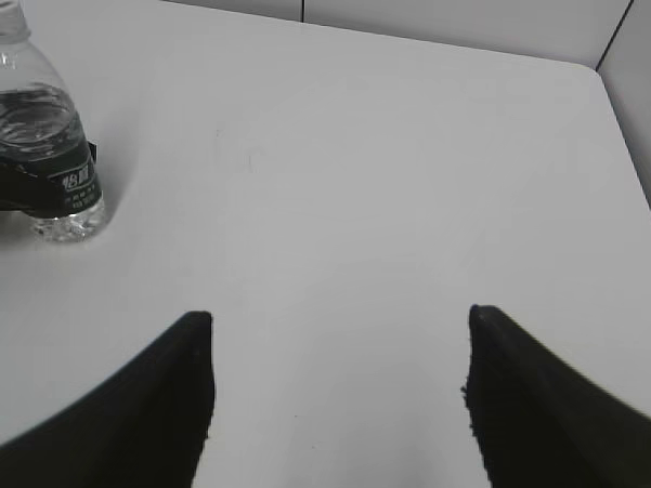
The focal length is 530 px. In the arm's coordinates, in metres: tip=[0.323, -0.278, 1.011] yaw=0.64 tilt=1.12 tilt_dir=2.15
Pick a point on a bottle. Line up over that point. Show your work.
Bottle: pixel (41, 134)
Going straight down, the gripper lands: below the picture
Error right in the picture ~ -0.181 m
Error up in the picture ~ 0.228 m
Picture right, in the arm's axes = (cos(yaw), sin(yaw)) = (cos(0.64), sin(0.64)) = (0.802, 0.597)
Picture up, in the arm's axes = (-sin(yaw), cos(yaw)) = (-0.597, 0.802)
Move = error right * picture right + error up * picture up = -0.181 * (0.802, 0.597) + 0.228 * (-0.597, 0.802) = (-0.281, 0.075) m
Target = tip + move = (0.323, -0.278) + (-0.281, 0.075) = (0.042, -0.203) m
Distance to move = sqrt((-0.281)**2 + 0.075**2) = 0.291 m
Lined up before the move (within 0.02 m)? 0.291 >= 0.02, so no
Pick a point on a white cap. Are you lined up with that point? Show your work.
White cap: pixel (15, 31)
Going straight down, the gripper lands: below the picture
Error right in the picture ~ -0.204 m
Error up in the picture ~ 0.282 m
Picture right, in the arm's axes = (cos(yaw), sin(yaw)) = (cos(0.64), sin(0.64)) = (0.802, 0.597)
Picture up, in the arm's axes = (-sin(yaw), cos(yaw)) = (-0.597, 0.802)
Move = error right * picture right + error up * picture up = -0.204 * (0.802, 0.597) + 0.282 * (-0.597, 0.802) = (-0.332, 0.104) m
Target = tip + move = (0.323, -0.278) + (-0.332, 0.104) = (-0.009, -0.174) m
Distance to move = sqrt((-0.332)**2 + 0.104**2) = 0.348 m
Lined up (within 0.02 m)? 0.348 >= 0.02, so no
